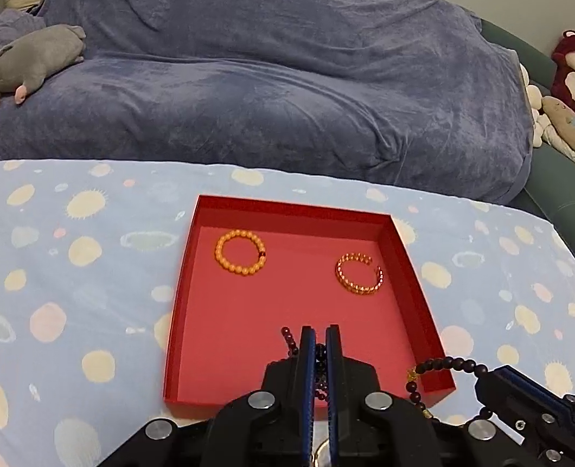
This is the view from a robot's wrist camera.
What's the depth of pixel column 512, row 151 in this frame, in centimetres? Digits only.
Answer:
105.5
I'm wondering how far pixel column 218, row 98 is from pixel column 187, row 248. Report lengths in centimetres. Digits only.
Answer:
68.5
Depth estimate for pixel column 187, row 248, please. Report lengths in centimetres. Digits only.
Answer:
31.7
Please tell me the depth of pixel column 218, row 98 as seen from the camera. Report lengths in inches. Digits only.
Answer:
34.3
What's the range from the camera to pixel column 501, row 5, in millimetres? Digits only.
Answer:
1285
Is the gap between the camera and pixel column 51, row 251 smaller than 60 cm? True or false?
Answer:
true
